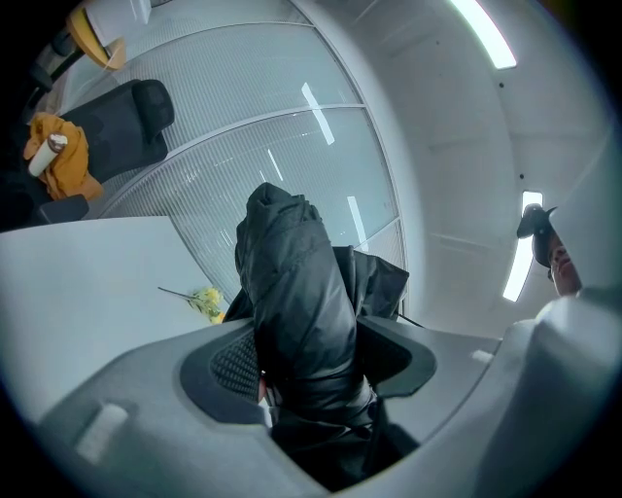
Input: Depth check: which is nearer the camera, the surface at <234, 127> or the surface at <354, 181>?
Output: The surface at <234, 127>, I think.
Input: If you measured straight from the surface at <253, 160> to the surface at <176, 214> with a ruler, what would you get?
Output: About 52.2 centimetres, straight-line.
Input: Give the depth of the surface at <295, 160> relative to the camera.
Output: It's 84.7 centimetres away.
Input: Which is the closer of the two, the surface at <298, 110> or the surface at <176, 214>?
Output: Closer: the surface at <176, 214>
Input: How far off is the surface at <423, 312> from whoever took this picture?
Output: About 244.1 centimetres from the camera.
Input: What is the depth value of the surface at <253, 160>?
Output: The surface at <253, 160> sits about 74.3 centimetres away.
